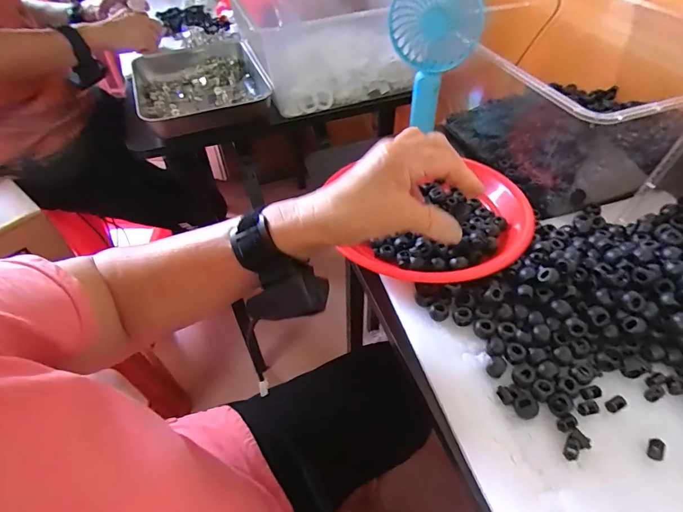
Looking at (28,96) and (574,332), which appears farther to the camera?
(28,96)

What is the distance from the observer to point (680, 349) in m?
0.334

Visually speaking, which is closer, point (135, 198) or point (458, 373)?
point (458, 373)

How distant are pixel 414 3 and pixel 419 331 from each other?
349 mm

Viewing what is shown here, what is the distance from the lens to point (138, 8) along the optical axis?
835mm

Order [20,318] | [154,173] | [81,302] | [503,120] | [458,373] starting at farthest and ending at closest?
[154,173], [503,120], [458,373], [81,302], [20,318]

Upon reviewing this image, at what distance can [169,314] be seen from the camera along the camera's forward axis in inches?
14.32

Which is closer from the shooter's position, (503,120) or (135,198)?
(503,120)

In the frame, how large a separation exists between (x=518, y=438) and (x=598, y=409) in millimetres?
66

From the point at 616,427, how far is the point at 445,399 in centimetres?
12.5

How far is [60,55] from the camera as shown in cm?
68.1

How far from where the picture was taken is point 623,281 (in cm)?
35.8

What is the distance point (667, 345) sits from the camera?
33.8cm

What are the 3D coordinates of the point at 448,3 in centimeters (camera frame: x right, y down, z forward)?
(11.4, -27.0, 43.9)

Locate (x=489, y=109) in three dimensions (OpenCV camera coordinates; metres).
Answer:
(0.219, -0.215, 0.606)

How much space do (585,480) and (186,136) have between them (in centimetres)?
61.0

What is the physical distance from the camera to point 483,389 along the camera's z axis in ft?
1.104

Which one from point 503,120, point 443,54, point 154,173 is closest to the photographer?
point 443,54

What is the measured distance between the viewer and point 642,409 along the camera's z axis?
314 millimetres

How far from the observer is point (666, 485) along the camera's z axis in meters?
0.282

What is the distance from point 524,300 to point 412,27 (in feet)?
1.080

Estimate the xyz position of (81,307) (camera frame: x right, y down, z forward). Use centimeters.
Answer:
(-19.1, 3.8, 30.3)

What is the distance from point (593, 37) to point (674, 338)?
48.2 centimetres
